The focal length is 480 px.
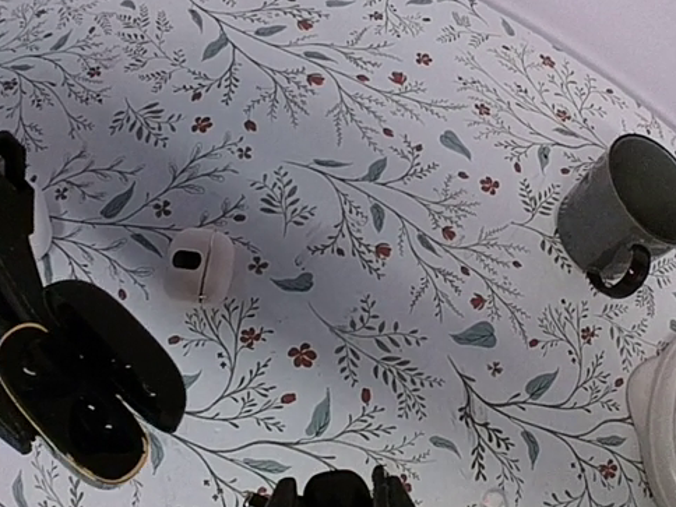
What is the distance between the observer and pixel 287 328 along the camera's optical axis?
0.306 m

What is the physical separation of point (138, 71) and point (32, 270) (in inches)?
11.99

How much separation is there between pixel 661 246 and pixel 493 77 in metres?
0.233

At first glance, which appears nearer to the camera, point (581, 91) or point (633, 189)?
point (633, 189)

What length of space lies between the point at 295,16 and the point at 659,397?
18.21 inches

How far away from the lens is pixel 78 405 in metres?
0.108

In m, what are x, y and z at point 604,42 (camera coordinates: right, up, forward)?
(0.302, 0.238, 0.446)

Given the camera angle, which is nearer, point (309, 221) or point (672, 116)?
point (309, 221)

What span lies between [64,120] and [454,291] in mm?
343

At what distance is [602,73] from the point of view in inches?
18.26

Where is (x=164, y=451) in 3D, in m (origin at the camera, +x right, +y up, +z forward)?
(-0.108, -0.123, 0.265)

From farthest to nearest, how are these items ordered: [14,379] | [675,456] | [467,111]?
[467,111], [675,456], [14,379]

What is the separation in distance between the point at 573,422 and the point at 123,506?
31.1 cm

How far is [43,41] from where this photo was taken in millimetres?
381

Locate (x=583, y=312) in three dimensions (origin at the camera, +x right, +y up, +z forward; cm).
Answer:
(19.1, -4.6, 33.7)

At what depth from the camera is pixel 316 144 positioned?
1.195ft

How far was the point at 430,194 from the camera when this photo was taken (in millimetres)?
358

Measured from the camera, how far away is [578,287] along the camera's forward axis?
0.344 meters

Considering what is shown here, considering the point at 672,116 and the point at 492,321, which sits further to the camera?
the point at 672,116

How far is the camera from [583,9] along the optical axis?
0.430 meters

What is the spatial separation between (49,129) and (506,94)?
1.349ft

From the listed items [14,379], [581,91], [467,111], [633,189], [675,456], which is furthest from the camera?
[581,91]

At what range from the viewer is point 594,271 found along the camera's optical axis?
0.335 m
